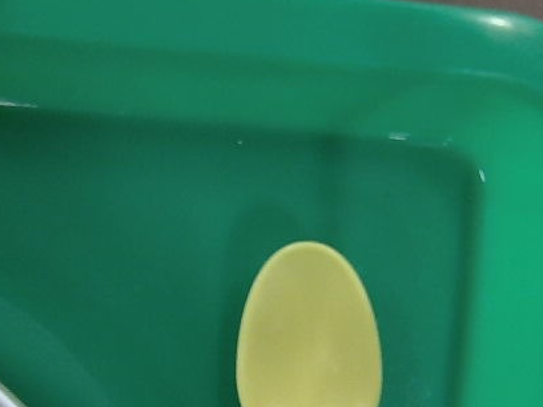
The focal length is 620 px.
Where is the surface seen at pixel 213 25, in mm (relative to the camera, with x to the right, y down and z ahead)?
(-11, -34, 118)

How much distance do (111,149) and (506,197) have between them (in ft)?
0.316

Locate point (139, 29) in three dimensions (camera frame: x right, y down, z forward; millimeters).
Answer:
(-25, -33, 118)

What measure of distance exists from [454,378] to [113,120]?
0.351 ft

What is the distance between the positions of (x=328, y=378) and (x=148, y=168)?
6.6 cm

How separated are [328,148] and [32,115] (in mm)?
72

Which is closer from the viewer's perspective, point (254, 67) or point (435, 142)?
point (254, 67)

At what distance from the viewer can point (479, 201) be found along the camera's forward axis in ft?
0.511

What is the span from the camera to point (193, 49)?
4.68 inches

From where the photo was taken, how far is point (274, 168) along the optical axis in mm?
154

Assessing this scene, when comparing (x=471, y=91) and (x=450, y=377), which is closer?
(x=471, y=91)

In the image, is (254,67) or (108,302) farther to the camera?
(108,302)

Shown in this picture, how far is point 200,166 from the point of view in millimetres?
153

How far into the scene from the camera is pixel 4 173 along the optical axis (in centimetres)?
15.0

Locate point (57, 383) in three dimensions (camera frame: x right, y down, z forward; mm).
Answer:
(-53, 45, 151)

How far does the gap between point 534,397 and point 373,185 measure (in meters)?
0.061

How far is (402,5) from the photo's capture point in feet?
0.396

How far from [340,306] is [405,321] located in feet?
0.072

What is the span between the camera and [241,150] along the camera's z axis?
153mm

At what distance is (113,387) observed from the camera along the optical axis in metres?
0.152

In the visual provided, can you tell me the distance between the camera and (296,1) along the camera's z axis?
11.9 centimetres
